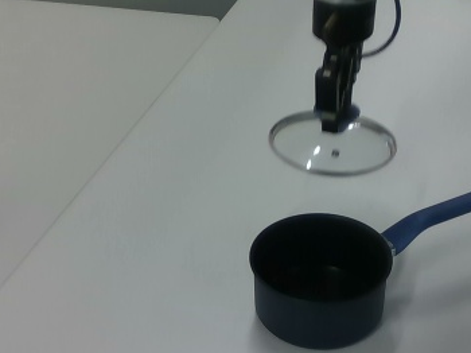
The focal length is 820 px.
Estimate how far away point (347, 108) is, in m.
1.098
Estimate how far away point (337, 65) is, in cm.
98.8
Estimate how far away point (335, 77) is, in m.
0.971
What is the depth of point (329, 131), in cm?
104.9
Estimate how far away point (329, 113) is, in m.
1.038
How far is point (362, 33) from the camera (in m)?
0.972
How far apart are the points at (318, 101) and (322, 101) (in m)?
0.009
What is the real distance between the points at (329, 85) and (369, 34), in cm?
7.8
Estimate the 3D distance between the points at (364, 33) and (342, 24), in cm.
3.1
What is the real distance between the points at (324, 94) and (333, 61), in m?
0.041
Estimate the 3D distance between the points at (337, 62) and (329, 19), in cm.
5.3
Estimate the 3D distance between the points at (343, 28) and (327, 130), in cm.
13.9
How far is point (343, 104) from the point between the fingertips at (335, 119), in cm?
2.9
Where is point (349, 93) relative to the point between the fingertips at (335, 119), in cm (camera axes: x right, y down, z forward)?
1.8, -3.4, 0.3
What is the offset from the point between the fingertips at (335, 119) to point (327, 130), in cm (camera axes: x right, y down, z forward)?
-1.6, 1.7, -3.3
